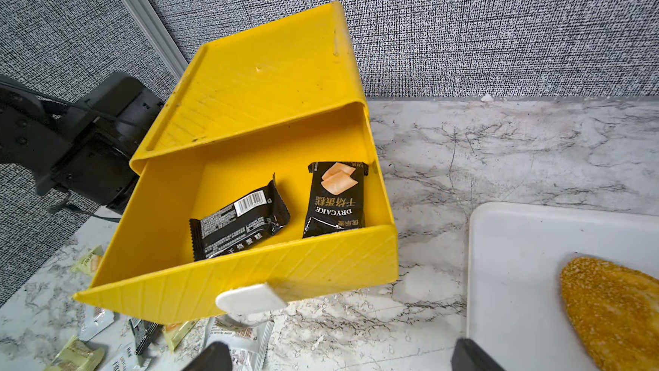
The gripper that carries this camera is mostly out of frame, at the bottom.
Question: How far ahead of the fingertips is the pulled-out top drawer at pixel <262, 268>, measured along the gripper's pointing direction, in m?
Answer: The approach depth from the fingertips to the pulled-out top drawer at pixel <262, 268> is about 0.050 m.

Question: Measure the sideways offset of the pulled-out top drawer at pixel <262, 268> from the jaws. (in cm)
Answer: The arm's lateral step to align the jaws with the pulled-out top drawer at pixel <262, 268> is 4.4 cm left.

